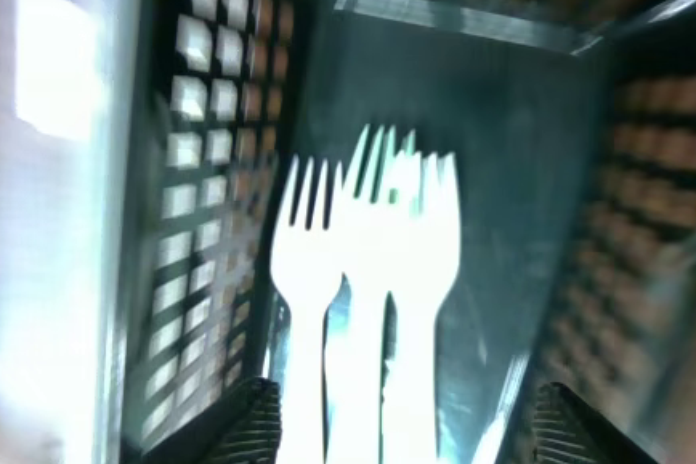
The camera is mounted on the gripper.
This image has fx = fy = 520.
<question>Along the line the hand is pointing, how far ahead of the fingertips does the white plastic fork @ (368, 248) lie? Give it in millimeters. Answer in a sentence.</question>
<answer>The forward offset of the white plastic fork @ (368, 248) from the gripper's fingertips along the approach axis is 110 mm.</answer>
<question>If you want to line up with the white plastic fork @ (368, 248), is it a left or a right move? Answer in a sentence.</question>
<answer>Aligning the TCP with the white plastic fork @ (368, 248) requires a shift to the left.</answer>
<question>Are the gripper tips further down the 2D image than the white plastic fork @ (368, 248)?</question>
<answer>Yes.</answer>
